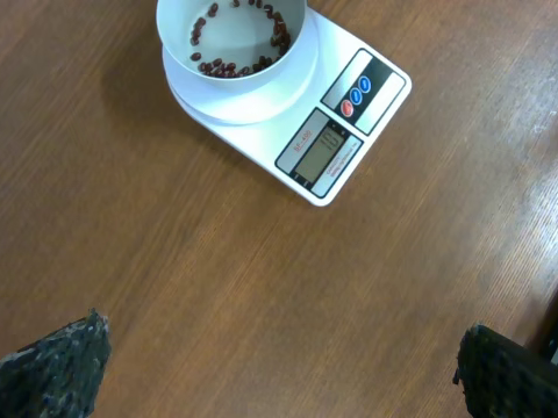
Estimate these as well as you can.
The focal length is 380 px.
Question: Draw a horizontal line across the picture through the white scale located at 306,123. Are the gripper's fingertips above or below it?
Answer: below

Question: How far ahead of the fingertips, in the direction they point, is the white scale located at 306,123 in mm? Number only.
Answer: 276

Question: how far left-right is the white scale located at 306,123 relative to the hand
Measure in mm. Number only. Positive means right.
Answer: 15

